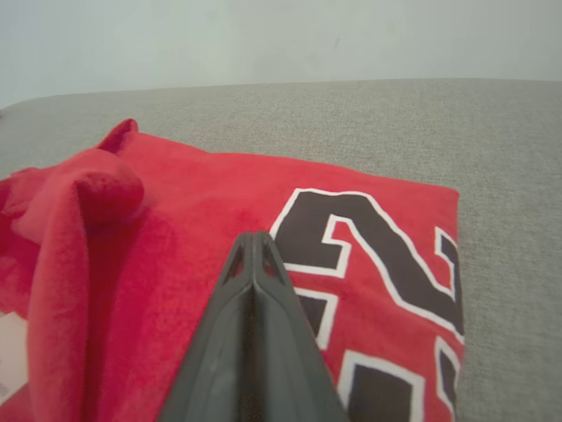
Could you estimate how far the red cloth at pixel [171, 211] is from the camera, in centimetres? 13.4 centimetres
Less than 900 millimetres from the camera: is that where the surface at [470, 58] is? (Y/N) Y
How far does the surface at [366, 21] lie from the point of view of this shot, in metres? 0.402 metres
